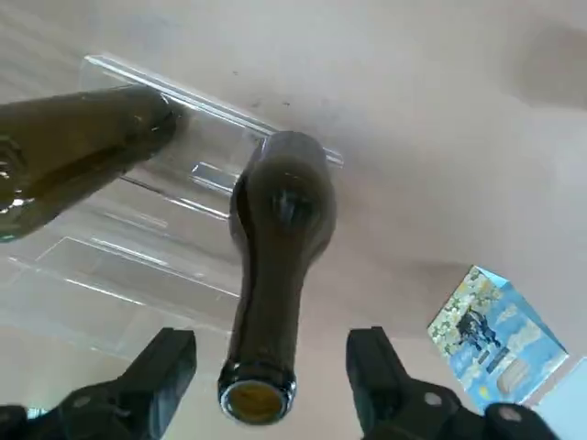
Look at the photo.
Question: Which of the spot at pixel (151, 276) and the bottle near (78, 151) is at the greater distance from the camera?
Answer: the spot at pixel (151, 276)

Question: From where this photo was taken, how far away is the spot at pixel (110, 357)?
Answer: 54.5 centimeters

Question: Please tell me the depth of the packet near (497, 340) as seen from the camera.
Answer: 40.2 centimeters

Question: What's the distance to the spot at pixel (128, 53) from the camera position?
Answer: 37.4 centimeters

